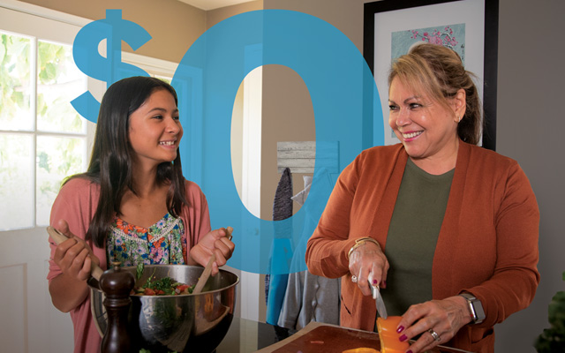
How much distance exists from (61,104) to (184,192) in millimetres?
1927

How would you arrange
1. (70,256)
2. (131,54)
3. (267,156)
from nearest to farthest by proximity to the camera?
(70,256) → (267,156) → (131,54)

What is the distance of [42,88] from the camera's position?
2.88m

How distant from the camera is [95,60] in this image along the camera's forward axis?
3.11 meters

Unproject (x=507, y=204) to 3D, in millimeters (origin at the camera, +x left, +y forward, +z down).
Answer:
(-627, 1317, 78)

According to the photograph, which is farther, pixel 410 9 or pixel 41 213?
pixel 41 213

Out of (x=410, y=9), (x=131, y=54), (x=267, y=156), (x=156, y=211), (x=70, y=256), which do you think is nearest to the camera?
(x=70, y=256)

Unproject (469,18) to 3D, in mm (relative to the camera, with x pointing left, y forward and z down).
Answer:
(-765, 1935, -649)

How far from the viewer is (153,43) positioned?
3.54m

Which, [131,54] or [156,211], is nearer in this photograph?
[156,211]

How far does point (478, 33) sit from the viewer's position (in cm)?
192

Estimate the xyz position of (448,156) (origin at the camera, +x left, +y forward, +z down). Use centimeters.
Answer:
(-51, 145, -6)

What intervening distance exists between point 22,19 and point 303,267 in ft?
7.05

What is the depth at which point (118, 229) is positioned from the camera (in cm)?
131

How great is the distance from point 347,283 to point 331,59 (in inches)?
48.6

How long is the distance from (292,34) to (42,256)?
197 cm

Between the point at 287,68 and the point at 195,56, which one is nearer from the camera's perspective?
the point at 287,68

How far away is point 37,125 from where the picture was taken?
286cm

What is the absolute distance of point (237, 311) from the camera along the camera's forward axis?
3.88 meters

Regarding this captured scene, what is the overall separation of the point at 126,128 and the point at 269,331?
709mm

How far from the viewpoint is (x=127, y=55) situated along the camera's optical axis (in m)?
3.32

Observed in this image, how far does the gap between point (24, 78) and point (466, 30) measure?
2.43 metres

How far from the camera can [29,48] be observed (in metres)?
2.78
